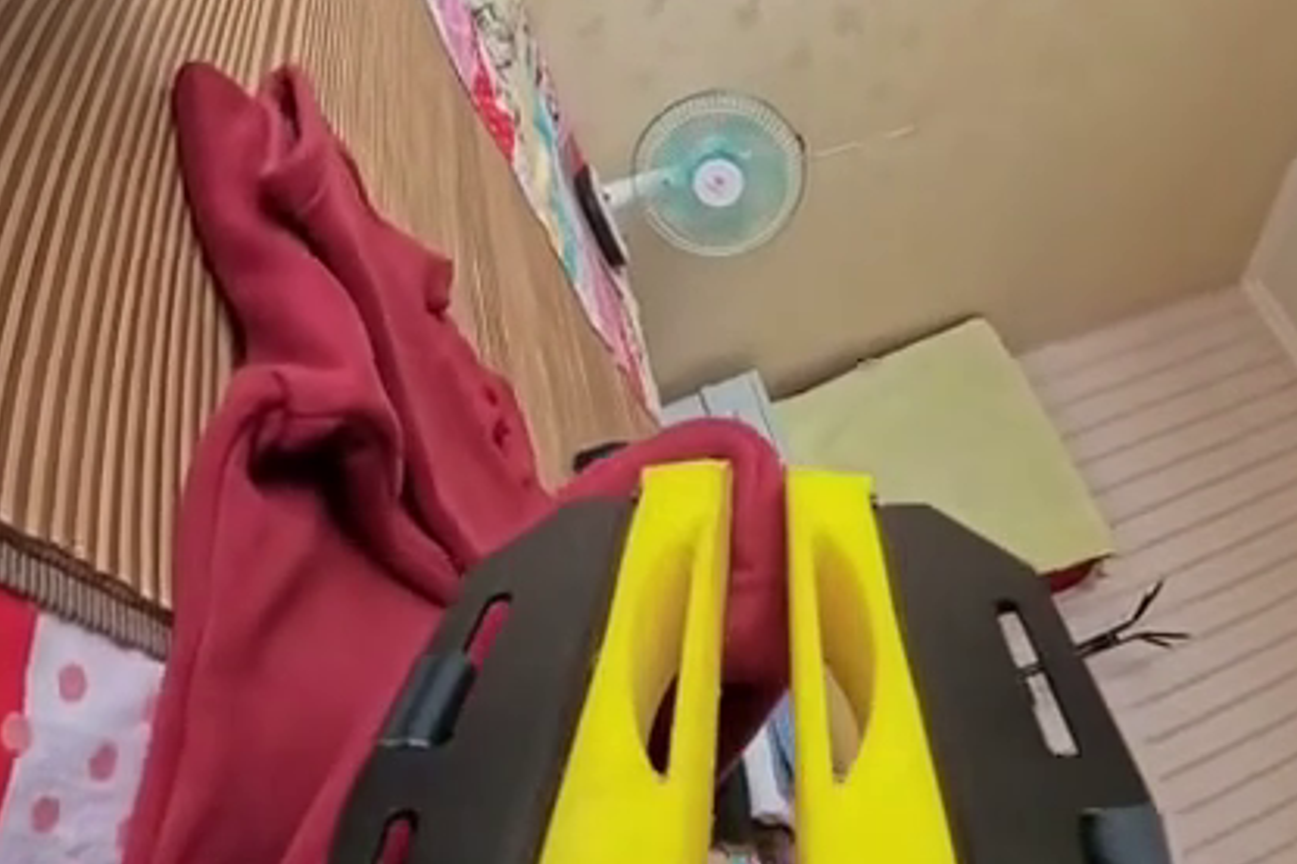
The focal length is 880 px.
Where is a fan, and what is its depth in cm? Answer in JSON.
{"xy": [715, 173], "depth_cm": 223.2}
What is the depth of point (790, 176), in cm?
224.8
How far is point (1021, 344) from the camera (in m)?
4.05
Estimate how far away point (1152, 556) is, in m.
3.62
